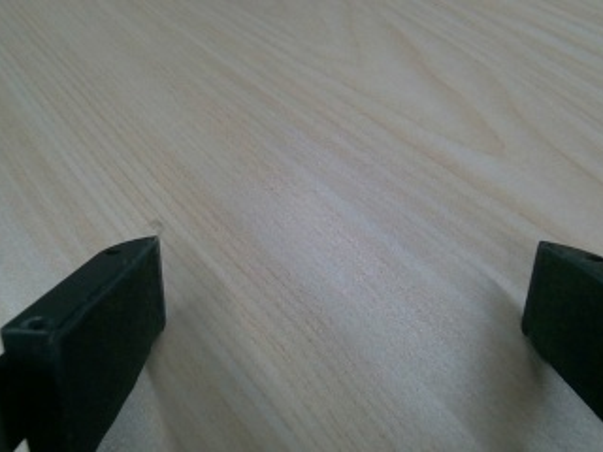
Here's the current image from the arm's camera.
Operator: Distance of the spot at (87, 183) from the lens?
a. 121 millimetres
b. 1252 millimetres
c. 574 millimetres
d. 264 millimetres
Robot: a
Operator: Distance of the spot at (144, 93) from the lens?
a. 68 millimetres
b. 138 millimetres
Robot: b
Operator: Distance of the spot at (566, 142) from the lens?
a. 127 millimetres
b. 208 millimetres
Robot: a
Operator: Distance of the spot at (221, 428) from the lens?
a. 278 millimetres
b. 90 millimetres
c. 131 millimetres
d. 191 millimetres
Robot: b
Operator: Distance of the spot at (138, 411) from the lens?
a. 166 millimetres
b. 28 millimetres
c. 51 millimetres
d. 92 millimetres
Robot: d
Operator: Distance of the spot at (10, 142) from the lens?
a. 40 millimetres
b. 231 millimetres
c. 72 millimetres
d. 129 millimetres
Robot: d
